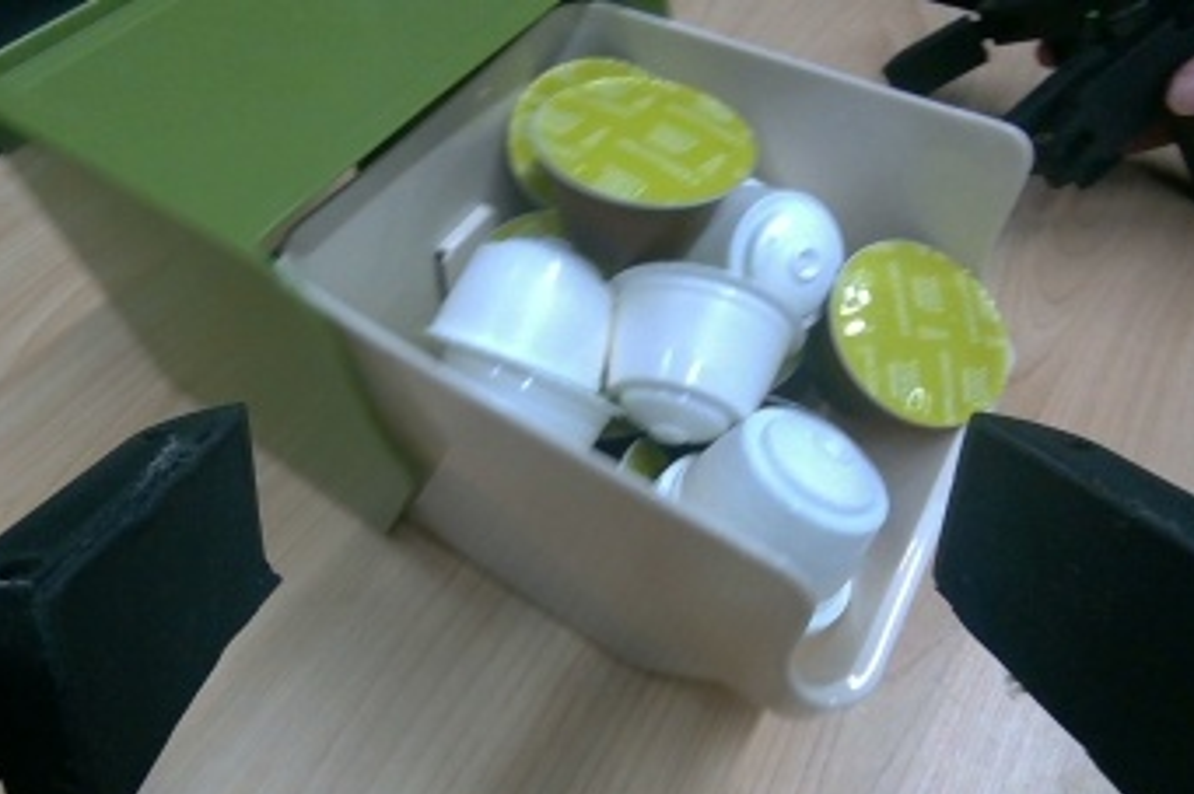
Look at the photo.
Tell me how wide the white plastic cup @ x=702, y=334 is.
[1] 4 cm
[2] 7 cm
1
